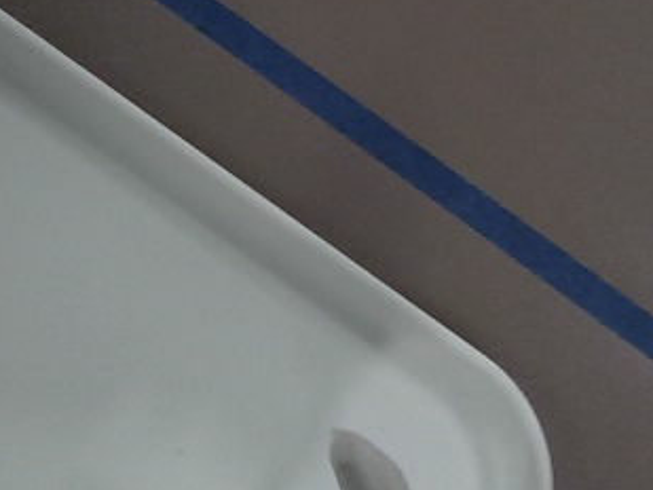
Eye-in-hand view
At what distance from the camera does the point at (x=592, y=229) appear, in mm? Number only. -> 254
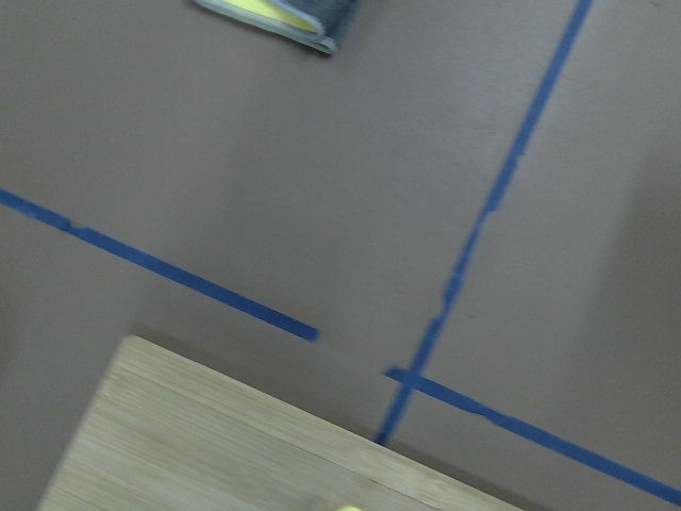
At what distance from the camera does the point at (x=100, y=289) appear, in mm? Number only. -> 348
